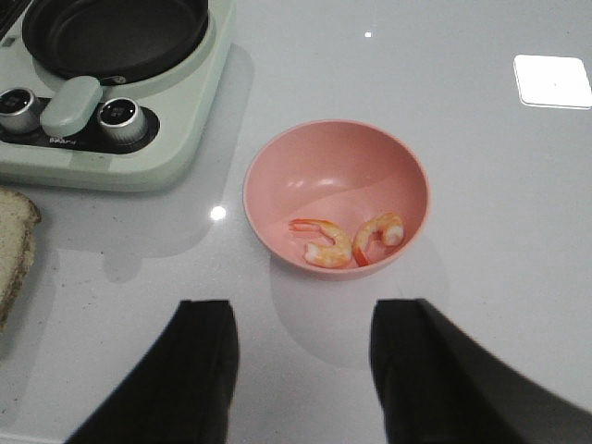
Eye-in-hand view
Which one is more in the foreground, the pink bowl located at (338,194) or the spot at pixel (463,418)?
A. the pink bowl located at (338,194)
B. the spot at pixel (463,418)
B. the spot at pixel (463,418)
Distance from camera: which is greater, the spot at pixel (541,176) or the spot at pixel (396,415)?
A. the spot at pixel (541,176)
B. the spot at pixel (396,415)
A. the spot at pixel (541,176)
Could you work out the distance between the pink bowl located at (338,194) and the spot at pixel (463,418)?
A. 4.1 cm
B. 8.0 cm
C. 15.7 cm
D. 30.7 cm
D. 30.7 cm
